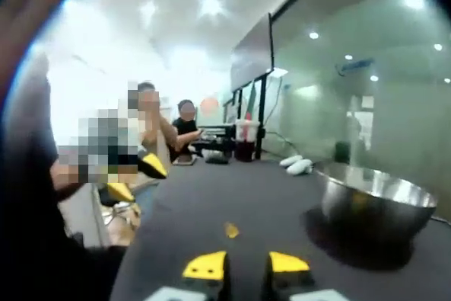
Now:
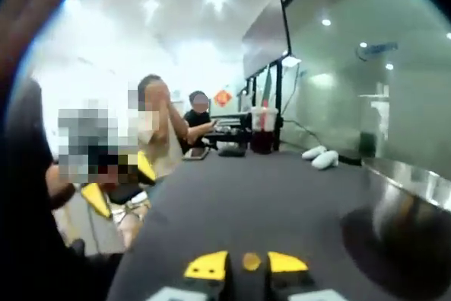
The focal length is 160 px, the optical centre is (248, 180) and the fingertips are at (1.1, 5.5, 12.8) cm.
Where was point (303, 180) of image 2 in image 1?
[277, 184]
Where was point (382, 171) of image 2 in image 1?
[329, 172]
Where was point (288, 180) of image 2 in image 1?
[265, 184]
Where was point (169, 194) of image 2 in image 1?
[165, 197]
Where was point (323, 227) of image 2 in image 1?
[300, 225]
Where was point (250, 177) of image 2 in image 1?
[233, 181]
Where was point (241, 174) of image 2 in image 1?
[226, 179]
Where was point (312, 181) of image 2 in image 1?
[287, 186]
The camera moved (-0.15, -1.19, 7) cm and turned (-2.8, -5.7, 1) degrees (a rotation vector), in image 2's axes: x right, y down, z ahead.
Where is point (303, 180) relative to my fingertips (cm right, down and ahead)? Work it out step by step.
Same point in image 1: (277, 184)
Lens distortion: small
Without the rotation = (277, 184) rotated by (2.8, 5.7, -1) degrees = (294, 176)
Parallax in x = 294 - 303 = -9 px, too small to triangulate
Estimated depth: about 34.3 cm
Right of the camera: about 12.1 cm
Down from the camera: about 0.0 cm
From the fingertips = (right, down, depth) - fingertips = (12.1, 0.0, 34.3) - (1.1, 5.5, 12.8) = (11.0, -5.5, 21.5) cm
Is that point where the fingertips would close? no
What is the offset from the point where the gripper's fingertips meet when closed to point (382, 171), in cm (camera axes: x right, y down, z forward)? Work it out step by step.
Same point in image 1: (329, 172)
Lens distortion: too large to triangulate
Estimated depth: about 16.1 cm
Right of the camera: about 18.1 cm
Down from the camera: about -1.3 cm
From the fingertips = (right, down, depth) - fingertips = (18.1, -1.3, 16.1) - (1.1, 5.5, 12.8) = (17.0, -6.8, 3.3) cm
Is that point where the fingertips would close? no
